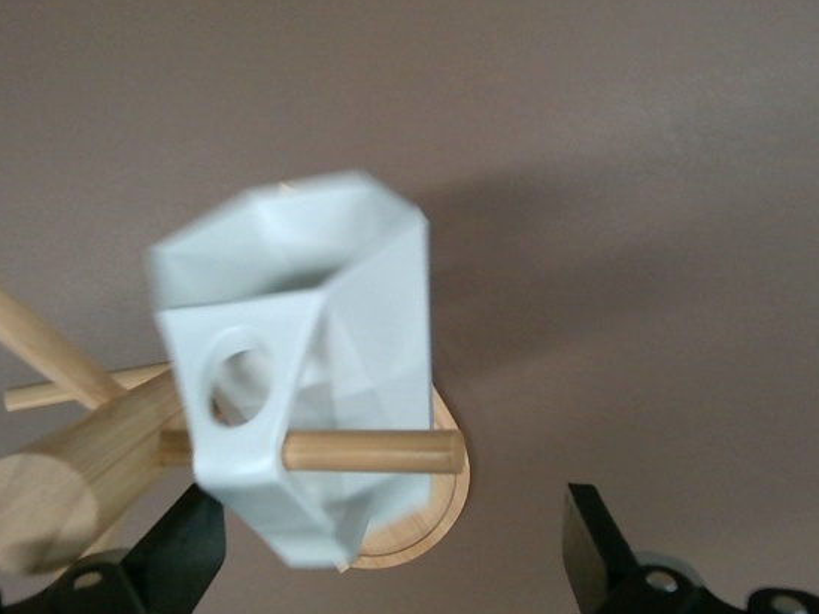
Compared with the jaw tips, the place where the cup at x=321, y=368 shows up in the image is higher.
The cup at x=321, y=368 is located 5.1 centimeters from the end effector's fingertips.
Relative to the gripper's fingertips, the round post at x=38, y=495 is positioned 7.0 centimeters left, 2.6 centimeters up and 4.5 centimeters back.
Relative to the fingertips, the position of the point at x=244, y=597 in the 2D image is lower.
